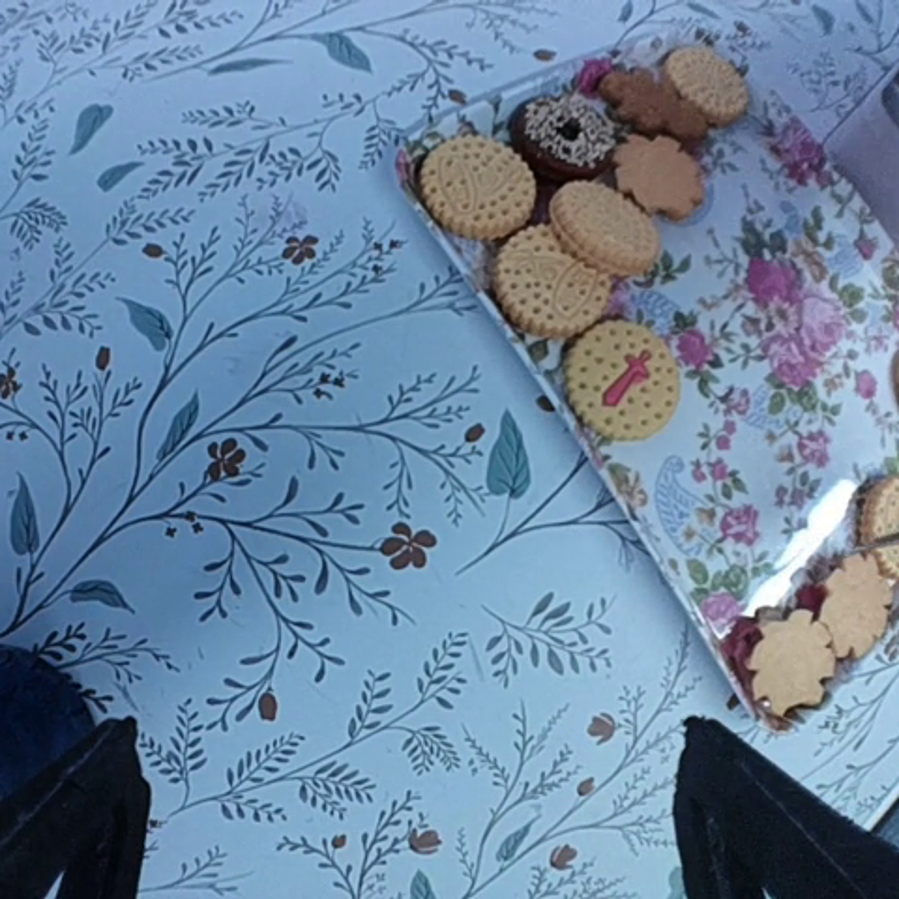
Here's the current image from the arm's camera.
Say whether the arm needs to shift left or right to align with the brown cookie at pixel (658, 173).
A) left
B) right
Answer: B) right
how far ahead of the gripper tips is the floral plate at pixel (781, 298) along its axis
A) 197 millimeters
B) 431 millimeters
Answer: A) 197 millimeters
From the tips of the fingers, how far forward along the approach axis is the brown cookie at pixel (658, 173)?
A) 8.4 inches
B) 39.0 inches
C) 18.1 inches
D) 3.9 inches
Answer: A) 8.4 inches
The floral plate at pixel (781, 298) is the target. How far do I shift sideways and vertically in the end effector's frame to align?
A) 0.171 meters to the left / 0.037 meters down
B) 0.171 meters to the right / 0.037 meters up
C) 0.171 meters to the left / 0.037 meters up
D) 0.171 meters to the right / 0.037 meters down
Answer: B) 0.171 meters to the right / 0.037 meters up
